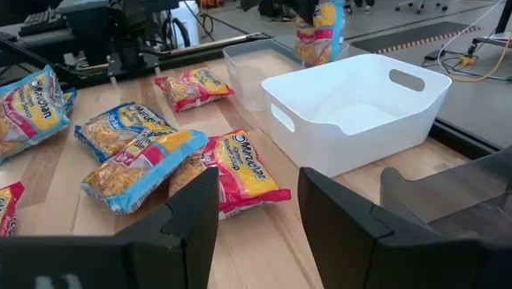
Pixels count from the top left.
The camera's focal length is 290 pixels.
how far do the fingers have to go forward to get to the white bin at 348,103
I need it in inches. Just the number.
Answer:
13.8
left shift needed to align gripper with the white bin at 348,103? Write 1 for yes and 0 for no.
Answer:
0
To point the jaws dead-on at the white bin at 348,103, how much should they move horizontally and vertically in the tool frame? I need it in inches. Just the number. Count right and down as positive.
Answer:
7.0, 2.6
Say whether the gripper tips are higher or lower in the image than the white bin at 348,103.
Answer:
lower
